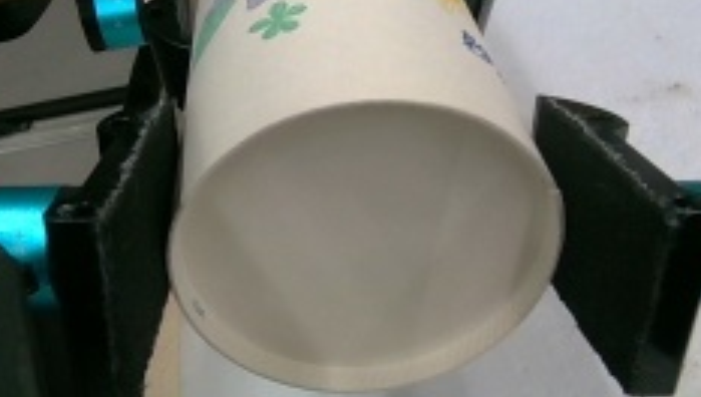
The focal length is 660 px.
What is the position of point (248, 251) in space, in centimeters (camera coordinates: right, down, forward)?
(-1.3, 0.7, 8.2)

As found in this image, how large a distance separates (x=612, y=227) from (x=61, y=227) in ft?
0.210

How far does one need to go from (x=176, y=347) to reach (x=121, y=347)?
0.491 ft

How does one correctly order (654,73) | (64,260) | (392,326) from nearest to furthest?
(64,260)
(392,326)
(654,73)

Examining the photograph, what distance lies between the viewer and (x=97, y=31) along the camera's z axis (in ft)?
0.451

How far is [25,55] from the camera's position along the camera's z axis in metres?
1.688

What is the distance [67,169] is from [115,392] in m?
1.381

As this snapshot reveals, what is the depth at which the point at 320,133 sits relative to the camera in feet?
0.241

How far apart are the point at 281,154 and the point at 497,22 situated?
0.283 metres

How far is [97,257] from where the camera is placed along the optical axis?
68 millimetres

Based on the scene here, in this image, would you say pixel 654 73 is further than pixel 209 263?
Yes

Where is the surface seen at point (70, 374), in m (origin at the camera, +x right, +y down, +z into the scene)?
(-0.032, 0.020, 0.073)

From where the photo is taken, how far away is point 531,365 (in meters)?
0.196

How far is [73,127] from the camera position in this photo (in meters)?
1.437

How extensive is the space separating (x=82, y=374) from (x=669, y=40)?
30.0cm

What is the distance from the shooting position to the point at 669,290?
0.076m

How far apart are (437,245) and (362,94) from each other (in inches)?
0.90

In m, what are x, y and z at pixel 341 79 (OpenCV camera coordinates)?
(-0.001, -0.014, 0.075)

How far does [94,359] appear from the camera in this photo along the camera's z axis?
7.3cm

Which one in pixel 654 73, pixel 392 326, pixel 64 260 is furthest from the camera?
pixel 654 73

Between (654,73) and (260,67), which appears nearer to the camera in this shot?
(260,67)

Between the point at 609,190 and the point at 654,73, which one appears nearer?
the point at 609,190

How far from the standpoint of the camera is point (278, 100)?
0.075 metres
